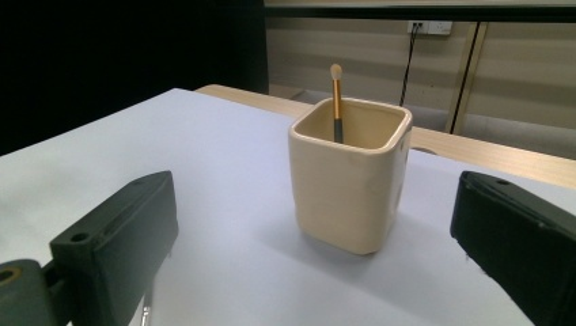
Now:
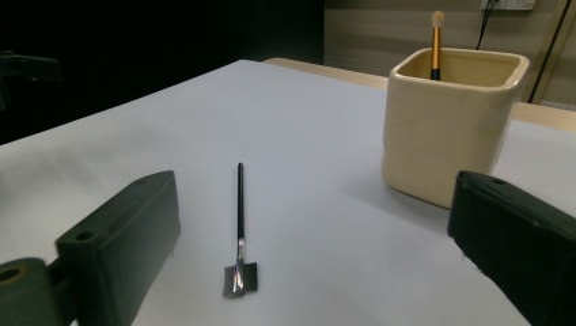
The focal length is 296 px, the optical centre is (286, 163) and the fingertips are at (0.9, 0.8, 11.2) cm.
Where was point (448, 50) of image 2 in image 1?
[349, 100]
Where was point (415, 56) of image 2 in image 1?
[316, 108]
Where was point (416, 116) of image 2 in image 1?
[314, 173]
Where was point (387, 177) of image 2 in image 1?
[301, 225]
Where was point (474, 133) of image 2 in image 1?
[365, 191]
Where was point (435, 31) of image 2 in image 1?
[334, 83]
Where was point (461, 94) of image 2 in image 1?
[347, 155]
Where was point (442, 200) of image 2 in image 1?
[350, 247]
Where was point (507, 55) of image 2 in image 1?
[396, 107]
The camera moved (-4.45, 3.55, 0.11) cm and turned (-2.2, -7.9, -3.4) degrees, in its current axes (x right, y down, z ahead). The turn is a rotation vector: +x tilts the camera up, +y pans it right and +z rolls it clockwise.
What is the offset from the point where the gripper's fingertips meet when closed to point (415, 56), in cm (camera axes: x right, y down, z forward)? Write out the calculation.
In image 1: (316, 108)
Lens distortion: small
Without the rotation = (316, 108) rotated by (2.2, 7.9, 3.4) degrees = (362, 98)
Parallax in x = 362 - 415 = -53 px
Pixels from centre = 362 - 286 = 76 px
Depth = (focal length * move right - pixels from centre * move ahead) / parallax = (296 * (-4.45) - 76 * 0.11) / (-53) = (-1317.2 - 8.36) / (-53) = -1325.56 / (-53) = 25.0 cm
Right of the camera = (x - centre x) * depth / focal length = (415 - 286) * 25.0 / 296 = 10.9 cm
Down from the camera = (y - centre y) * depth / focal length = (56 - 163) * 25.0 / 296 = -9.0 cm
From the fingertips = (right, down, depth) - fingertips = (10.9, -9.0, 25.0) - (0.9, 0.8, 11.2) = (10.0, -9.8, 13.8) cm
If I closed now, would that point be between the fingertips? no
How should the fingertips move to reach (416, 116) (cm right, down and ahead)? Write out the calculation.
In image 1: (314, 173)
Lens distortion: small
Without the rotation = (314, 173) rotated by (2.2, 7.9, 3.4) degrees = (356, 165)
Parallax in x = 356 - 416 = -60 px
Pixels from centre = 356 - 286 = 70 px
Depth = (focal length * move right - pixels from centre * move ahead) / parallax = (296 * (-4.45) - 70 * 0.11) / (-60) = (-1317.2 - 7.7) / (-60) = -1324.9 / (-60) = 22.1 cm
Right of the camera = (x - centre x) * depth / focal length = (416 - 286) * 22.1 / 296 = 9.7 cm
Down from the camera = (y - centre y) * depth / focal length = (116 - 163) * 22.1 / 296 = -3.5 cm
From the fingertips = (right, down, depth) - fingertips = (9.7, -3.5, 22.1) - (0.9, 0.8, 11.2) = (8.8, -4.3, 10.9) cm
If I closed now, would that point be between the fingertips? no
